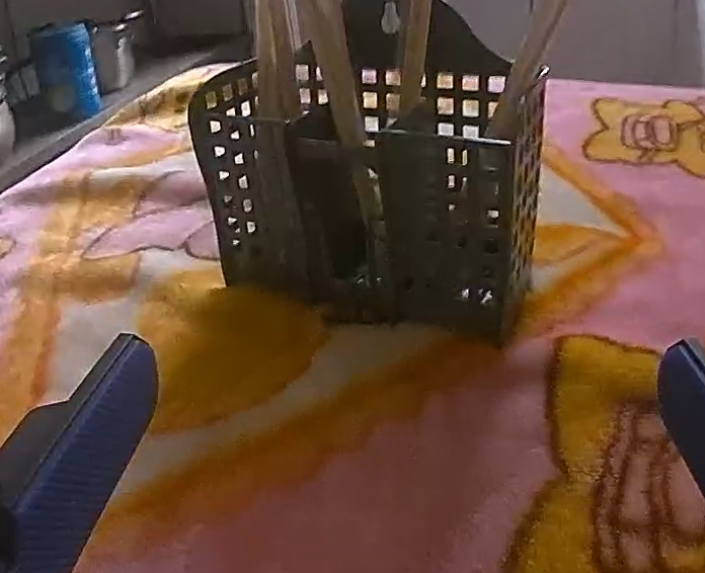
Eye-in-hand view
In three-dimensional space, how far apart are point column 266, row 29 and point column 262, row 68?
Roughly 2.4 cm
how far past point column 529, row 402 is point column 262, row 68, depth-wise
Roughly 8.2 cm
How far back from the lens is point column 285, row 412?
Roughly 27.9 cm
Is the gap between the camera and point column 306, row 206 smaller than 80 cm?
Yes
